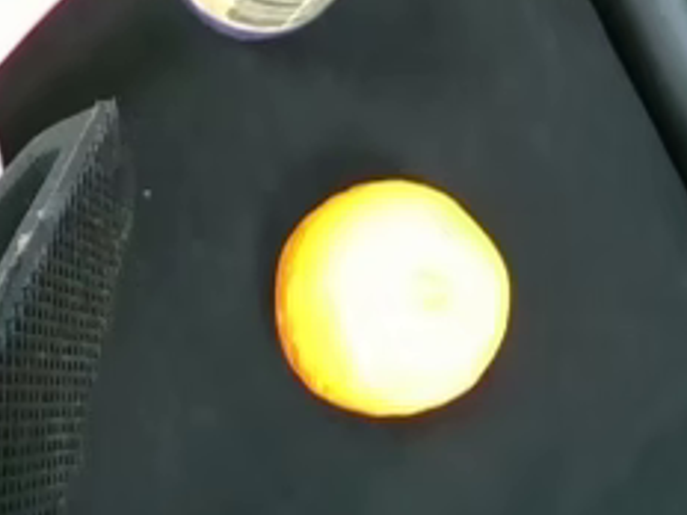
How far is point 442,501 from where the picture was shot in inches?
12.93

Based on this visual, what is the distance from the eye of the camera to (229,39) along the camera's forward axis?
12.92 inches

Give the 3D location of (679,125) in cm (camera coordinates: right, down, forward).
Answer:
(14.0, -5.5, 38.7)

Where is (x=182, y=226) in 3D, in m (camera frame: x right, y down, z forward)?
(-0.051, -0.011, 0.310)

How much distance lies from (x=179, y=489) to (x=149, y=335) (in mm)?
46

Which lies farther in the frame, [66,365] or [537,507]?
[537,507]

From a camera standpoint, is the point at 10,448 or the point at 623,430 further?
the point at 623,430

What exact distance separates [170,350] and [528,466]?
134mm

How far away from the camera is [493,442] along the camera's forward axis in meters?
0.34

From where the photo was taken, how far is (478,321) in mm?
293

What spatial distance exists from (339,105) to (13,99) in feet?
0.36

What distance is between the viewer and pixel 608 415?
363mm

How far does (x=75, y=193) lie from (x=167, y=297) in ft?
0.67

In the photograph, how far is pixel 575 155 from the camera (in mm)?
379

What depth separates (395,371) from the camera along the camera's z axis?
289 millimetres

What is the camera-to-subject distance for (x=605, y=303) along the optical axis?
0.37 m

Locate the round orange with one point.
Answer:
(398, 303)

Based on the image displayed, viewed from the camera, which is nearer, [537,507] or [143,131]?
[143,131]
